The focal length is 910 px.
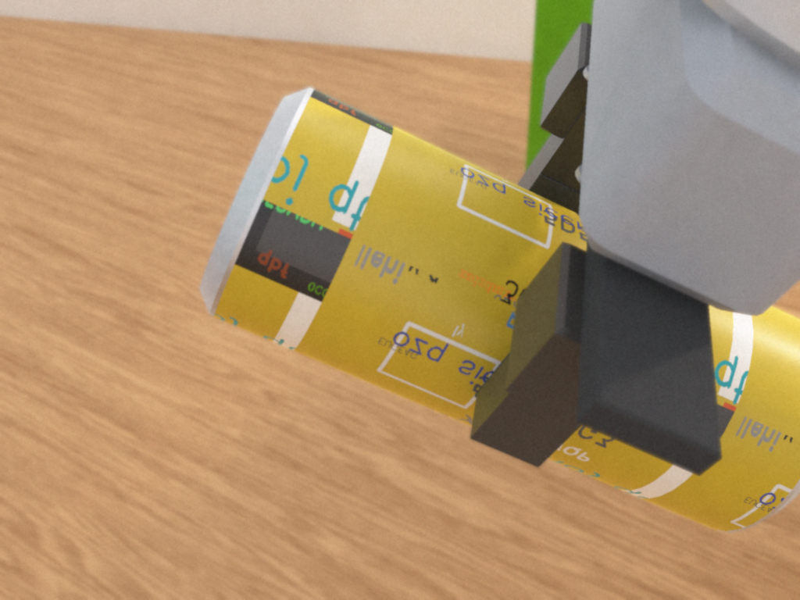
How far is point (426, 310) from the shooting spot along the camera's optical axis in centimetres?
17.5

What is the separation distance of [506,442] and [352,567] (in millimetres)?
1279

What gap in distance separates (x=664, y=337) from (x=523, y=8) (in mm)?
3040

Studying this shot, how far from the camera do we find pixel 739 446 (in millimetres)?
186

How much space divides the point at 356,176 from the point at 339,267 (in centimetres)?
1.8

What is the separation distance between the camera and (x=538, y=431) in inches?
6.67

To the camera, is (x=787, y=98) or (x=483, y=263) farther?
(x=483, y=263)

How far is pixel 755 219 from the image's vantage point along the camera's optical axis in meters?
0.13

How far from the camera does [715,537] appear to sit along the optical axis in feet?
4.65

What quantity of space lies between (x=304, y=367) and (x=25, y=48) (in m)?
2.20

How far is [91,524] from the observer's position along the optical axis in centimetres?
147.2

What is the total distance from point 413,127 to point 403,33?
2.124 ft

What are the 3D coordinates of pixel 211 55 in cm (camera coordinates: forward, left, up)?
(320.8, 66.9, 86.5)

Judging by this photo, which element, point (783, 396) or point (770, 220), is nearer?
point (770, 220)

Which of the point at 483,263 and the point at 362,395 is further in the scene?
the point at 362,395

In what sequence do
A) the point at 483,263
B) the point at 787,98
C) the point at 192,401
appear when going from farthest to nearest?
the point at 192,401
the point at 483,263
the point at 787,98

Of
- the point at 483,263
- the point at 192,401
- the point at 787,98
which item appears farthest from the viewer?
the point at 192,401

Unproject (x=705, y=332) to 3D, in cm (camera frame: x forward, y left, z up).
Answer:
(13.9, -4.7, -0.5)

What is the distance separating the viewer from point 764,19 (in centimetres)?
11.9

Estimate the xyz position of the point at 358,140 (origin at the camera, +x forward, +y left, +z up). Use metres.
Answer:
(0.178, 0.008, 0.031)

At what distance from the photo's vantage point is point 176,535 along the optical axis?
4.755 feet

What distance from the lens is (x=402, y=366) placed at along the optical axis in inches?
7.19
